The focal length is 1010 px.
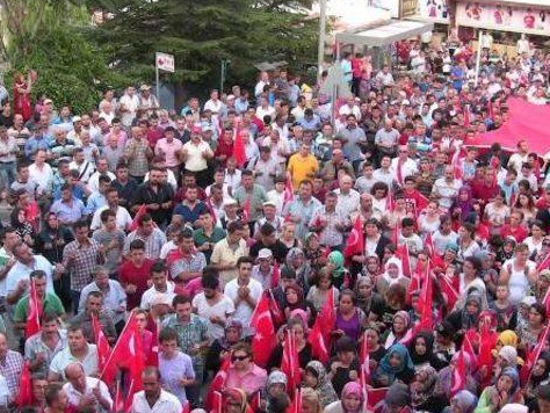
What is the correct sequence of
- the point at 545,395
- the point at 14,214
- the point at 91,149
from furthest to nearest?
the point at 91,149
the point at 14,214
the point at 545,395

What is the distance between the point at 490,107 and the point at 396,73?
786 cm

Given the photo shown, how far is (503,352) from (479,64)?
2006cm

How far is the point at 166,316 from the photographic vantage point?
906 cm

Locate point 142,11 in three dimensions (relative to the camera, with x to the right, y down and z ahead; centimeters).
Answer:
(-305, -449, 2332)

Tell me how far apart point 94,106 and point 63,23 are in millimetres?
2751

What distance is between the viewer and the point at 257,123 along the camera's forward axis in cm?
1669

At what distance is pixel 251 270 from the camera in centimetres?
995

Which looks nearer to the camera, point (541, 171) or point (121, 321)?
point (121, 321)

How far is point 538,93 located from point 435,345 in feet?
48.2

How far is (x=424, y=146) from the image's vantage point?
16.1 m

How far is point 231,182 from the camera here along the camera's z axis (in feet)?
43.5

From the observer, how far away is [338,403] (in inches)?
296

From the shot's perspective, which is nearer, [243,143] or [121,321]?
[121,321]

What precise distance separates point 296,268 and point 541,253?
2791 mm

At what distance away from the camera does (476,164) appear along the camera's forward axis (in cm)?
1437

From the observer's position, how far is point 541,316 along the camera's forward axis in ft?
30.3

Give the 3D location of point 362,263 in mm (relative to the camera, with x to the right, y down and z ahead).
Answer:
(962, 630, 11098)

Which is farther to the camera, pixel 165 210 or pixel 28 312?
pixel 165 210

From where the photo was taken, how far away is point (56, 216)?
1140cm

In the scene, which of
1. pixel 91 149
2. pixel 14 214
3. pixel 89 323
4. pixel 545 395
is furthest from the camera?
pixel 91 149

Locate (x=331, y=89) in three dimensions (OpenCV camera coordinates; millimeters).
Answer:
(858, -1777, 15436)

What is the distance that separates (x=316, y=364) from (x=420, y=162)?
6997 millimetres
